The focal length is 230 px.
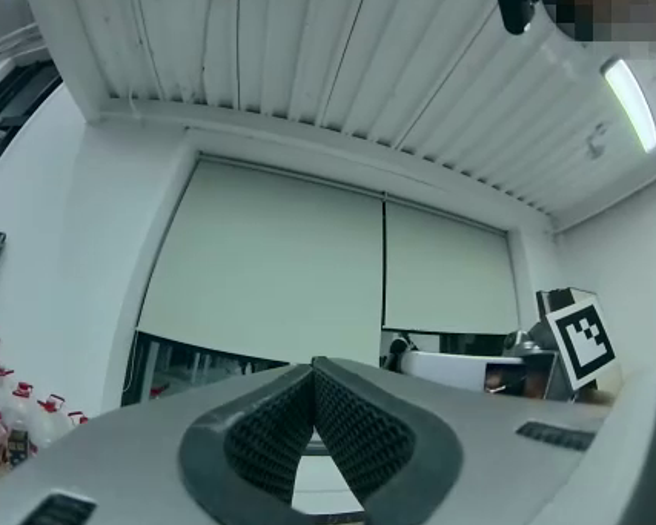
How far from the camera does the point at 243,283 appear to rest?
142.9cm

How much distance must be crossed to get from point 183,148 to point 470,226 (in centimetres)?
265.7

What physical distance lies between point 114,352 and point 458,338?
246.8 centimetres

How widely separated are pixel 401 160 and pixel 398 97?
1.745 ft

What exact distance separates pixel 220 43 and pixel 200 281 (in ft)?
5.062

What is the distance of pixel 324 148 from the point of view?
1608 mm

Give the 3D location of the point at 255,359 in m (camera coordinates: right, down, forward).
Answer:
(-0.439, 0.611, 1.335)

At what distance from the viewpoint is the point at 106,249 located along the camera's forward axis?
1.064 m

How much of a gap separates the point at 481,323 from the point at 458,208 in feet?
3.533

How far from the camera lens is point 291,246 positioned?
1587 mm

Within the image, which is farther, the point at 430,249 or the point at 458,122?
the point at 430,249

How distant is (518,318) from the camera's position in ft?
6.490

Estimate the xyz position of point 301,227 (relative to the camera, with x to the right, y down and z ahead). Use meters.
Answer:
(-0.188, -0.251, 1.650)

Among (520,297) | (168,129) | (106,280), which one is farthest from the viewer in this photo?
(520,297)

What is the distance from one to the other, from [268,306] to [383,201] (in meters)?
1.269

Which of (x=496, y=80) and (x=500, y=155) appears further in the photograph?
(x=500, y=155)

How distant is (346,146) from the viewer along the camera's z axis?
1652 millimetres

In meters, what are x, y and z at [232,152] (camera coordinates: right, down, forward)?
(-0.747, -0.871, 1.619)

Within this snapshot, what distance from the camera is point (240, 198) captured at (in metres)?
1.597

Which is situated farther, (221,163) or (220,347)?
(221,163)

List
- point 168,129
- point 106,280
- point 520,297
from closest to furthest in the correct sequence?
point 106,280 < point 168,129 < point 520,297

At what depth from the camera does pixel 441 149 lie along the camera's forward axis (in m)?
1.711

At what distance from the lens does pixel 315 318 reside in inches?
58.37
